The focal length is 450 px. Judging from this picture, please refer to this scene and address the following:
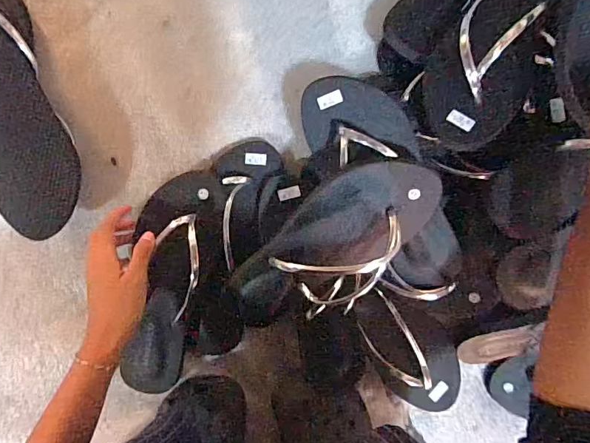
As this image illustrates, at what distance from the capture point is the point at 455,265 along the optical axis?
0.495m

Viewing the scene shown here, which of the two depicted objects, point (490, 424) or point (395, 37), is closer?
point (395, 37)

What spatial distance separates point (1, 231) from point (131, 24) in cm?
28.2

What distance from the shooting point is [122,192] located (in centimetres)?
50.2

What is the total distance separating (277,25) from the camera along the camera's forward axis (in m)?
0.514

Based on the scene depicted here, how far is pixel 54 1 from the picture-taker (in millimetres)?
483

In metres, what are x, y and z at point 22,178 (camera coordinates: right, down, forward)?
(-0.285, -0.045, 0.449)

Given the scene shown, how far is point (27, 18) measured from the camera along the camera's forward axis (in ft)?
1.574

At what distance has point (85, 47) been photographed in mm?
490

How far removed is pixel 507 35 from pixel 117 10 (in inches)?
16.06

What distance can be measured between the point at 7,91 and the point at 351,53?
376 mm

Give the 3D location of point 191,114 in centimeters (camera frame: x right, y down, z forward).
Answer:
(-12.1, -12.6, 51.4)

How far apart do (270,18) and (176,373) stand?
42.3 cm

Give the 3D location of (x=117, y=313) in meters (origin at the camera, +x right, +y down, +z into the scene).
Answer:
(-0.161, 0.083, 0.397)

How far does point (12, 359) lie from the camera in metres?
0.499

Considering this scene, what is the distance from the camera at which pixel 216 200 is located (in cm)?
50.1

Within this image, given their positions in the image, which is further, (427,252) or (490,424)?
(490,424)

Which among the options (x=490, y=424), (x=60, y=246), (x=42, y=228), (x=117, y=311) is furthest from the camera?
(x=490, y=424)

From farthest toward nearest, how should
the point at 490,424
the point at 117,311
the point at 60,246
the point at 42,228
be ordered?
the point at 490,424 > the point at 60,246 > the point at 42,228 > the point at 117,311

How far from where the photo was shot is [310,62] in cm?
51.9

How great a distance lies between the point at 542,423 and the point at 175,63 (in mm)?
496

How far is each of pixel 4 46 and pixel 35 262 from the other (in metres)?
0.236

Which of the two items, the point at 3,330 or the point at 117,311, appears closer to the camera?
the point at 117,311
